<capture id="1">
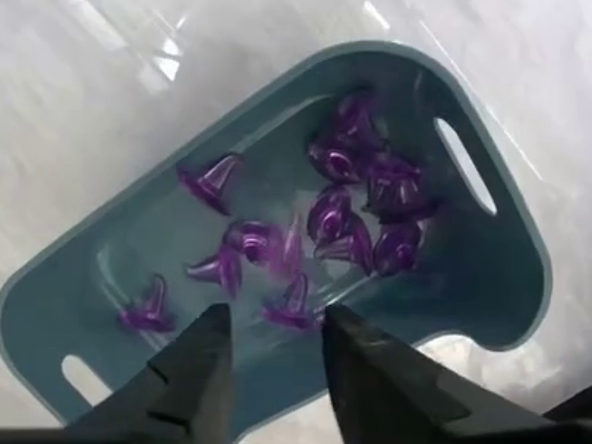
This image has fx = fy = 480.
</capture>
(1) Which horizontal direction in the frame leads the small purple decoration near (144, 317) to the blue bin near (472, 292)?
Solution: right
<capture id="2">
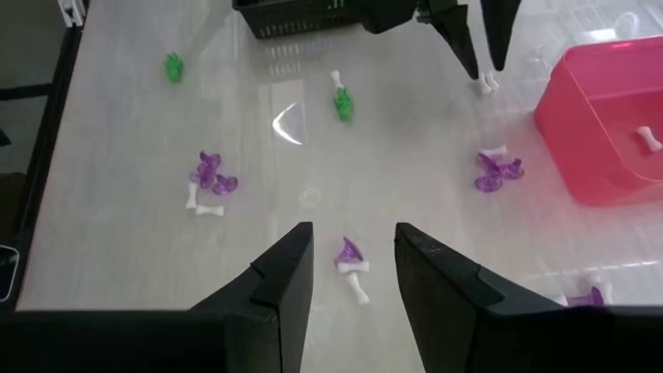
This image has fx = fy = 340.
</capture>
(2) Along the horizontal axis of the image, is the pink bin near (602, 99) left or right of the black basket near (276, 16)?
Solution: right
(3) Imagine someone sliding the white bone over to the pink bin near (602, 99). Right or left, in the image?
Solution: right
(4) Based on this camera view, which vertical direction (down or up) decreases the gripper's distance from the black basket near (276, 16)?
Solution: up
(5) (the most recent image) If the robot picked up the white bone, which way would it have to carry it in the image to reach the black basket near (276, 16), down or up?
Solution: up
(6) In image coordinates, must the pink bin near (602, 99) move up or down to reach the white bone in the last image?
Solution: down
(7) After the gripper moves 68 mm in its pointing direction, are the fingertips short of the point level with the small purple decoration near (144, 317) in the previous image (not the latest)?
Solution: yes
